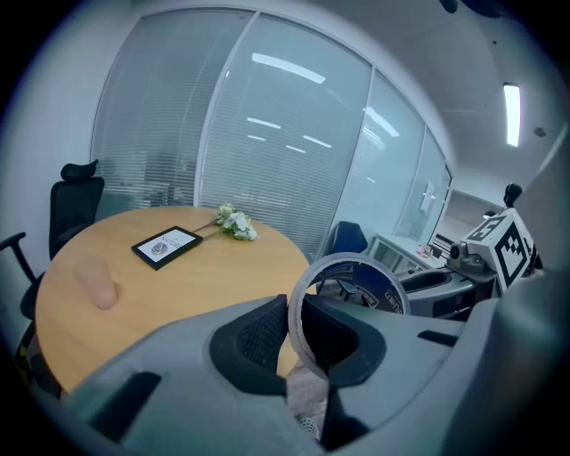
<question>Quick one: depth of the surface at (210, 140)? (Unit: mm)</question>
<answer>679 millimetres</answer>
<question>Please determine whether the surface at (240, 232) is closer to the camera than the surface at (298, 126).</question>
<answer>Yes</answer>
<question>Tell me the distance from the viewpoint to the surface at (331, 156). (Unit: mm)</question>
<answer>924 millimetres</answer>
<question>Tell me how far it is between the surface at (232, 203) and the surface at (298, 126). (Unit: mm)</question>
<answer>702 millimetres</answer>
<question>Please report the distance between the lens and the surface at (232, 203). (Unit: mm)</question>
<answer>873 millimetres</answer>
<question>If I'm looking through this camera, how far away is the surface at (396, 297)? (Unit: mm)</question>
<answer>94 millimetres</answer>
